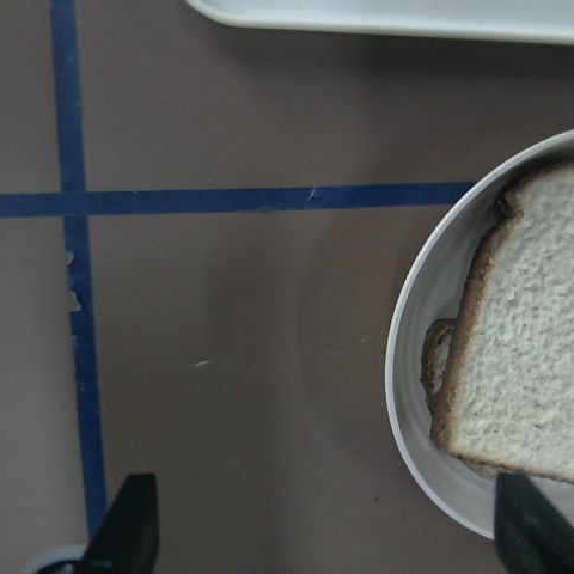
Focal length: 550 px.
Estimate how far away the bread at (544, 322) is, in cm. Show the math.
Physical size ≈ 12.9 cm
Endpoints: (544, 169), (544, 476)
Apparent size = 476 − 169 = 307 px
Depth = focal length × physical size ÷ apparent size = 550 × 12.9 ÷ 307 = 23.1 cm
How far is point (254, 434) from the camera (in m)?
0.262
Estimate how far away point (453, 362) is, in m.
0.237
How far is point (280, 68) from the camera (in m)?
0.229
